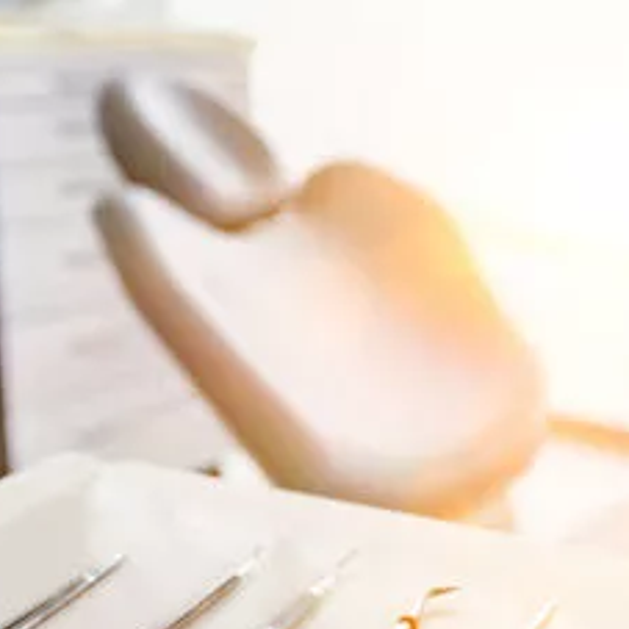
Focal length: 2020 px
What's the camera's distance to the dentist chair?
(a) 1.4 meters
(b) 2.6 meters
b
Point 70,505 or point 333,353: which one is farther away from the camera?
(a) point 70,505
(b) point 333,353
b
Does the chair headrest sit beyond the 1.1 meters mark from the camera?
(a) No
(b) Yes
b
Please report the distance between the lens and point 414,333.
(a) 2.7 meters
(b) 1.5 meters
a
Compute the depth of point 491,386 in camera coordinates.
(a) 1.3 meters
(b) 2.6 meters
b
